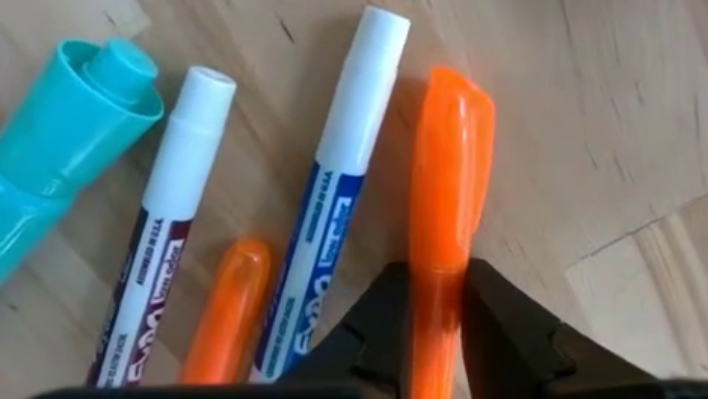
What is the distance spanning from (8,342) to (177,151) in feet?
0.210

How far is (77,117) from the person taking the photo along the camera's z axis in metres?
0.082

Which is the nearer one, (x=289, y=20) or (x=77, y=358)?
(x=289, y=20)

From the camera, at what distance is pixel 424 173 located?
0.089 metres

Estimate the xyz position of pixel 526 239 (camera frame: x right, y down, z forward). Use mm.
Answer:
(37, 9, 103)

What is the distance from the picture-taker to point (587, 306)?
0.359 ft

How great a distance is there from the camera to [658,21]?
0.086 metres

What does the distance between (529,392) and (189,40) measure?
79 millimetres

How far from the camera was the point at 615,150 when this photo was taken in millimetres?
96

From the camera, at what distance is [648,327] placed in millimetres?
112

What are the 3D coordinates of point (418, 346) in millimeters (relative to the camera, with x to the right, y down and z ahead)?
(13, 30, 99)

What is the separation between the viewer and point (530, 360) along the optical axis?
2.45 inches

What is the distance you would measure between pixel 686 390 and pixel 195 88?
0.081m

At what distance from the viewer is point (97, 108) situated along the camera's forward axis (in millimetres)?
82

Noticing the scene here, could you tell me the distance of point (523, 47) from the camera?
88 millimetres

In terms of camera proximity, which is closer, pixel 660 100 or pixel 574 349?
pixel 574 349

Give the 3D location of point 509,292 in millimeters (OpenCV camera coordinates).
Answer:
(27, 16, 85)

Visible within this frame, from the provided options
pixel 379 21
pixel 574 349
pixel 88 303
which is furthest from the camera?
pixel 88 303

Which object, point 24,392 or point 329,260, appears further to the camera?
point 24,392

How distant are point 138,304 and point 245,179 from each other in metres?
0.033

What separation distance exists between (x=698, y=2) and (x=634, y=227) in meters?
0.046

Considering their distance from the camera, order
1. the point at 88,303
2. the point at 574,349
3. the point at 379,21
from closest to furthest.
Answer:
the point at 574,349
the point at 379,21
the point at 88,303
